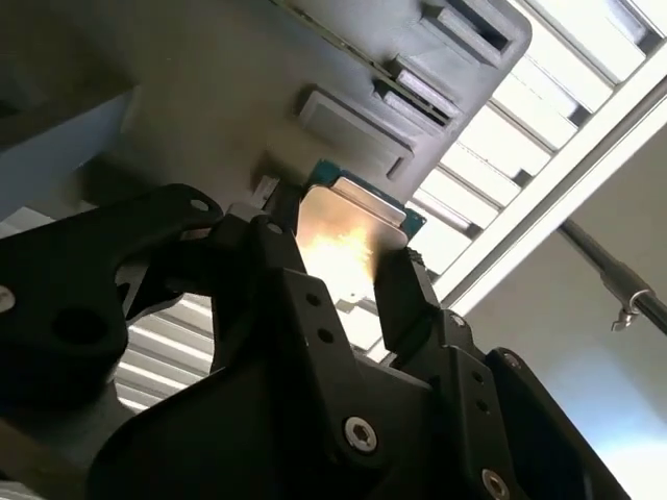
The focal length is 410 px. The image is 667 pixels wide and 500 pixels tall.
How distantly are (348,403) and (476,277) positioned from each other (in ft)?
0.718

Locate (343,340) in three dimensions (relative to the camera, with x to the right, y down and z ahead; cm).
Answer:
(0.2, 1.8, 8.0)

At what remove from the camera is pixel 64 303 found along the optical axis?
6.4 cm

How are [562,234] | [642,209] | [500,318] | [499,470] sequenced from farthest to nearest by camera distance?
[500,318]
[642,209]
[562,234]
[499,470]

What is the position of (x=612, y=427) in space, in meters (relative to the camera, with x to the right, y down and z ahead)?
(1.249, 0.797, 1.822)

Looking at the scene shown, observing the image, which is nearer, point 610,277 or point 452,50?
point 452,50

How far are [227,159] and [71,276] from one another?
151 millimetres

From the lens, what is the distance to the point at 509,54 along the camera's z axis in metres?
0.167

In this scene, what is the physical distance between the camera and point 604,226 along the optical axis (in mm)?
1217

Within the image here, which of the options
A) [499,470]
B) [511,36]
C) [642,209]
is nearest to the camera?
[499,470]

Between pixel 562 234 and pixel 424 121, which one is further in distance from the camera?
pixel 562 234

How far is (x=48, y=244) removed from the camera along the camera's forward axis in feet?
0.237

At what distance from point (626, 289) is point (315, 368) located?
43.3cm

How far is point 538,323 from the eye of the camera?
4.728 feet

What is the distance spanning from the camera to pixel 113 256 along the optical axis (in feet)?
0.254

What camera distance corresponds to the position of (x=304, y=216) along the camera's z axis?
0.138 meters

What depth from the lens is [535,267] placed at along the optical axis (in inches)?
51.28

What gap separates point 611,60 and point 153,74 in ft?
0.712

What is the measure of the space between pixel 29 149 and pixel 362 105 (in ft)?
0.444

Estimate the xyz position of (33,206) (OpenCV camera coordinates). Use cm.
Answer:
(-16.6, -2.4, 22.7)

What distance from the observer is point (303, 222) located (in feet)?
0.454

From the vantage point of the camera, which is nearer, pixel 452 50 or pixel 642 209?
pixel 452 50

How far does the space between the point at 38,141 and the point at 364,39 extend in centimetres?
13.3
